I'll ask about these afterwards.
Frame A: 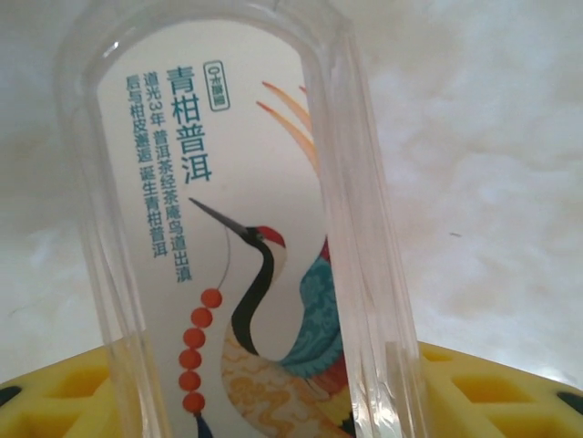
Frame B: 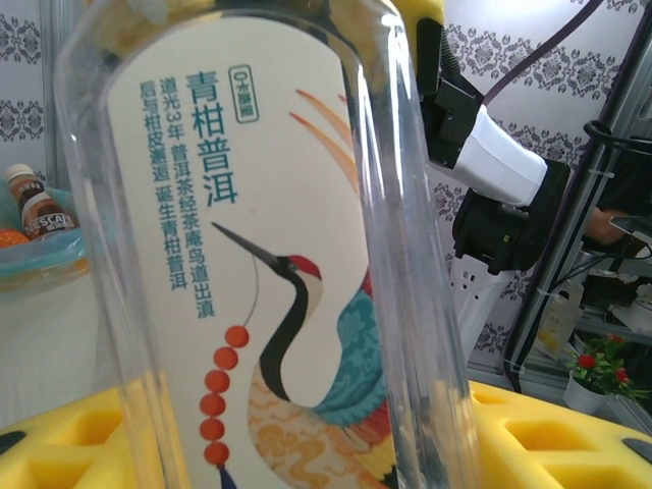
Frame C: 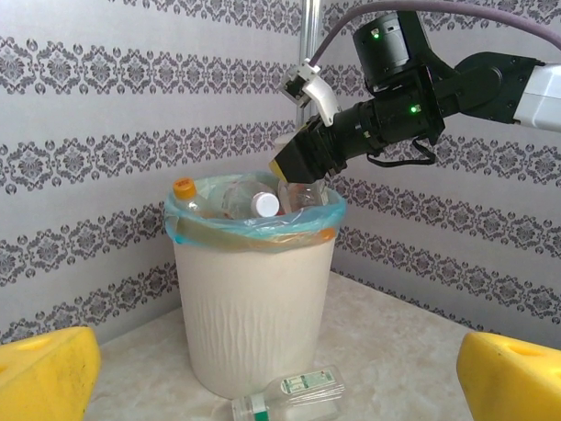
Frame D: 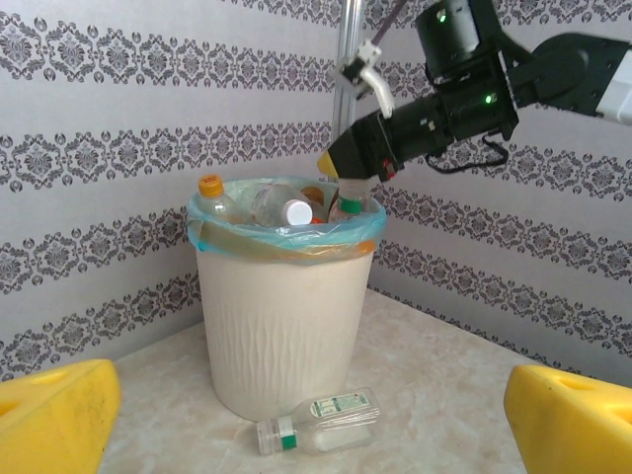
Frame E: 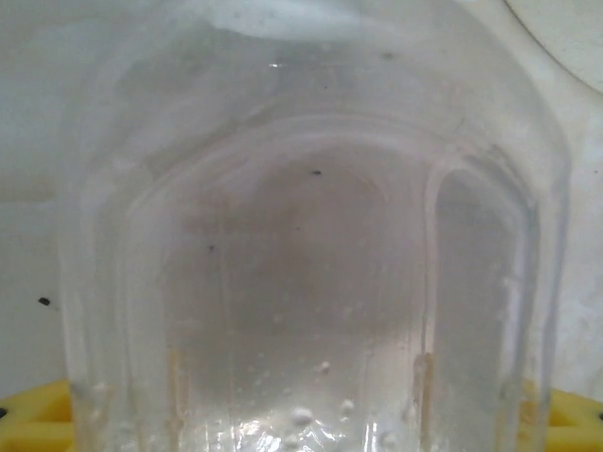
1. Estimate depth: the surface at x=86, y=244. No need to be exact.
Approximately 9 centimetres
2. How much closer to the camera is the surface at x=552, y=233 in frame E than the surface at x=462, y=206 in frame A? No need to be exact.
4 centimetres
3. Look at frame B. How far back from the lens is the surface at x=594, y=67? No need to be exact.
Approximately 64 centimetres
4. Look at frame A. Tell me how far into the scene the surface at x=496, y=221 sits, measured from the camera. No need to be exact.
Approximately 16 centimetres
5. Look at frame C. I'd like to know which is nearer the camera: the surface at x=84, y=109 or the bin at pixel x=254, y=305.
The bin at pixel x=254, y=305
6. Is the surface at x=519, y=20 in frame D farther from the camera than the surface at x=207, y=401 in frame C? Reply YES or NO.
YES
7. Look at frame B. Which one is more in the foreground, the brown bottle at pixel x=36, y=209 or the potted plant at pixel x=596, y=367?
The brown bottle
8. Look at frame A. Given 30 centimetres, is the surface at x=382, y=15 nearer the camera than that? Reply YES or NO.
YES
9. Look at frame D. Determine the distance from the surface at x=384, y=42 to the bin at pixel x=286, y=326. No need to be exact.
Approximately 67 centimetres
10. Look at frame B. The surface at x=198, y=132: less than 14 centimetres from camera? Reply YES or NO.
YES
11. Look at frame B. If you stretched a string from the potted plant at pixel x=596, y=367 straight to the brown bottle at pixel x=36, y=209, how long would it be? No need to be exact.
Approximately 92 centimetres
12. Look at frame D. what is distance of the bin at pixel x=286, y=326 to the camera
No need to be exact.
Approximately 47 centimetres
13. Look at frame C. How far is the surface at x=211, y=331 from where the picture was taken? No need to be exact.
Approximately 51 centimetres
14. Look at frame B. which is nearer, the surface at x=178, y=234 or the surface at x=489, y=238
The surface at x=178, y=234
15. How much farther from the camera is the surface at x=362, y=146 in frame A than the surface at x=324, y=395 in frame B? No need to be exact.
9 centimetres
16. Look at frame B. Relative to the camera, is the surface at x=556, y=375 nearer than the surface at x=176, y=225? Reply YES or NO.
NO
